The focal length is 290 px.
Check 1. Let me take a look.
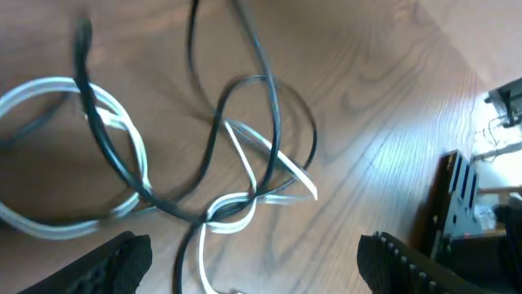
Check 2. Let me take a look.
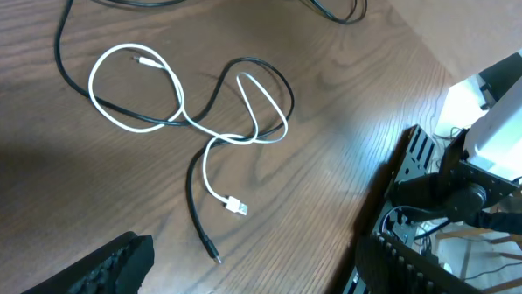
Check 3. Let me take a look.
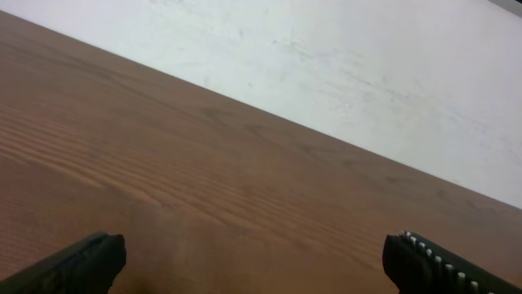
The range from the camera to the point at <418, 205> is 55 cm.
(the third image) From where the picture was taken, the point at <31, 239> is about 23 cm away.
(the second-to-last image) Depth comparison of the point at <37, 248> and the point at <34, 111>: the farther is the point at <34, 111>.
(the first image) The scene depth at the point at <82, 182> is 20 cm.
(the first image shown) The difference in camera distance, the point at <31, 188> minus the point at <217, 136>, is -9 cm.
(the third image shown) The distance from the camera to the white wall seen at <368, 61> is 57 cm.
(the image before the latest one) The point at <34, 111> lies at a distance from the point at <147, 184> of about 12 cm.
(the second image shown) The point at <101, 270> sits 7 cm from the camera.
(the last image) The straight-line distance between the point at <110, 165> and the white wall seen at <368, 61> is 50 cm.
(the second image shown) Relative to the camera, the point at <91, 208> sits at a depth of 25 cm.
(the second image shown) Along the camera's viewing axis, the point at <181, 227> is 29 cm out.
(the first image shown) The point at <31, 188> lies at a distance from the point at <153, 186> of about 8 cm.
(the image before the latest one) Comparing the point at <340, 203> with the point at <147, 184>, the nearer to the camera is the point at <147, 184>.
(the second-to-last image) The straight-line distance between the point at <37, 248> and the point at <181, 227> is 12 cm.
